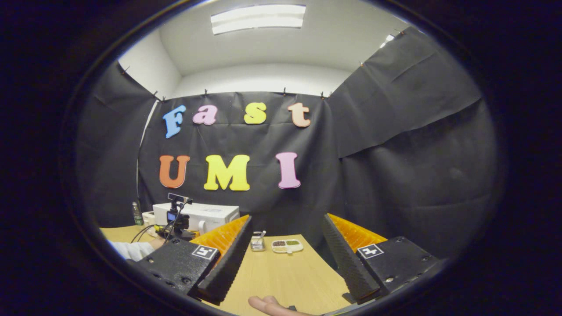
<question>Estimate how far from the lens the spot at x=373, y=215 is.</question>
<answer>roughly 672 millimeters</answer>
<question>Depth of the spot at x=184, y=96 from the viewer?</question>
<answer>roughly 1092 millimeters</answer>
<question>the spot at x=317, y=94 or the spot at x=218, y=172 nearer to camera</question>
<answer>the spot at x=218, y=172</answer>
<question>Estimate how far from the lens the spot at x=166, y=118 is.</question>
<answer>roughly 996 millimeters</answer>
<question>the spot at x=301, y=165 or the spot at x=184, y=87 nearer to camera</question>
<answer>the spot at x=301, y=165</answer>
